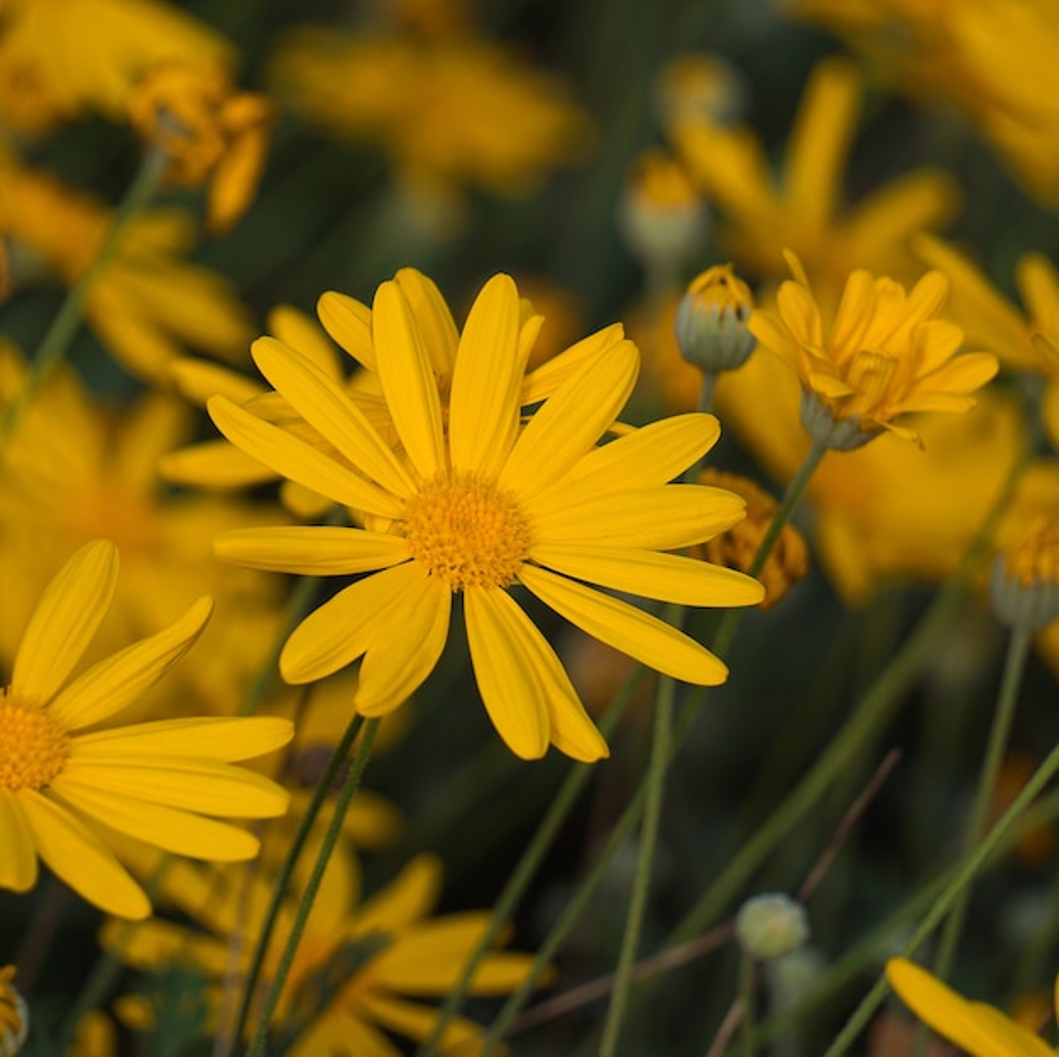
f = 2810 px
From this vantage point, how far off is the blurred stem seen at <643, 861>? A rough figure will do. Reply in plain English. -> Approximately 12 inches.
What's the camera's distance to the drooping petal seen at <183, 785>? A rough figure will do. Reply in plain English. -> About 11 inches from the camera.
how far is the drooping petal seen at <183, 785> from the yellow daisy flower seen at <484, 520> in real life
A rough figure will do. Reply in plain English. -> Around 2 inches, point to point.
